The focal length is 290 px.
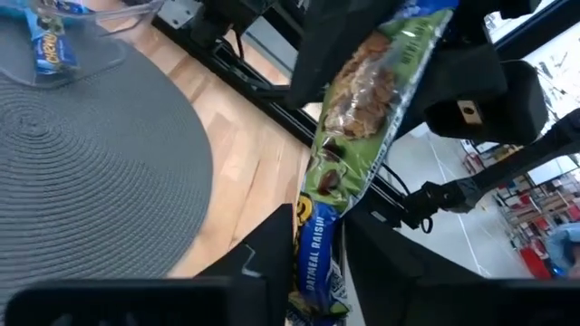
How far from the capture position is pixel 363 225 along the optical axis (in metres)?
0.09

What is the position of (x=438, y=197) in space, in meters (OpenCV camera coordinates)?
(0.333, 0.073, 0.668)

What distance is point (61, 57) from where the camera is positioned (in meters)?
0.30

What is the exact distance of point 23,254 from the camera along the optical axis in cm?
22.0

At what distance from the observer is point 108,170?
0.30m

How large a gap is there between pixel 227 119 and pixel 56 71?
219mm

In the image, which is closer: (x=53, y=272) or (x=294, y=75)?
(x=294, y=75)

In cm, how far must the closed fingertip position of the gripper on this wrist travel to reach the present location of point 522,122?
11.6

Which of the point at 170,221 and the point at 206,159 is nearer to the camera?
the point at 170,221

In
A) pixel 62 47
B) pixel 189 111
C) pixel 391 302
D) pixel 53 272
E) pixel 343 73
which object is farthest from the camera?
pixel 189 111

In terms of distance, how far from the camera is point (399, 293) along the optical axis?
64mm

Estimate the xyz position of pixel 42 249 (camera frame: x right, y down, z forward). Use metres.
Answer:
(-0.197, 0.066, 0.229)

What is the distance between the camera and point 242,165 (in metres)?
0.44

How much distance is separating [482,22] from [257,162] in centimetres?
36.9

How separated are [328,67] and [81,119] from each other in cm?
30.9

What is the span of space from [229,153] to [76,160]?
0.19m

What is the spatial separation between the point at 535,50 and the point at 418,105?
56.7 centimetres

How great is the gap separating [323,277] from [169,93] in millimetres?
391

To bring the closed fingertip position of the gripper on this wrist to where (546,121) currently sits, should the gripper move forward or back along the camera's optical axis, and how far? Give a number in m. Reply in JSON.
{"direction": "forward", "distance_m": 0.042}

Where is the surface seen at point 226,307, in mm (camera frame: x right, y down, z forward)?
(-8, 17, 36)

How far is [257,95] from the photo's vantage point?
51.9cm

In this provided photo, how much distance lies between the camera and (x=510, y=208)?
12.874 feet

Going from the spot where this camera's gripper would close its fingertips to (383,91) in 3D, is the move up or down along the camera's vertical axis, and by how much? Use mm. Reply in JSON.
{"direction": "up", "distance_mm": 43}

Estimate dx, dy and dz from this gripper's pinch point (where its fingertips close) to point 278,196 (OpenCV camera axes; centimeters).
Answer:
(-3.1, 2.7, 34.7)

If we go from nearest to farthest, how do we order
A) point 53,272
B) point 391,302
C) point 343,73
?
1. point 391,302
2. point 343,73
3. point 53,272

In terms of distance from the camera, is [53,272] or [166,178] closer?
[53,272]

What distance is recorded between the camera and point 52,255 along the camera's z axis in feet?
0.76
